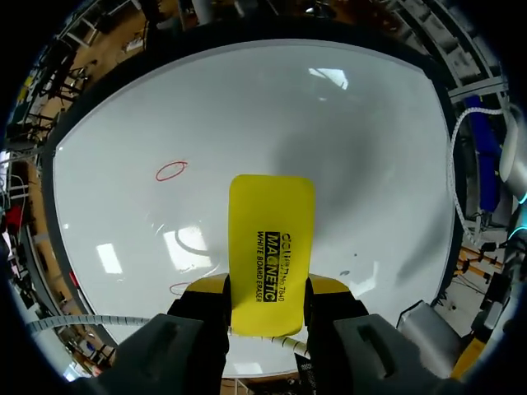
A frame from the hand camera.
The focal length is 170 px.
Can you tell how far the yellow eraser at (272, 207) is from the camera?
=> 8.7 centimeters.
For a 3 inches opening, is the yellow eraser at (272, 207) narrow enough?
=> Yes.
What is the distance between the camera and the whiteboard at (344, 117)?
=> 18.0 centimeters.
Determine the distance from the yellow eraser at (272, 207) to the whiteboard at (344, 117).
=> 16.9 centimeters.
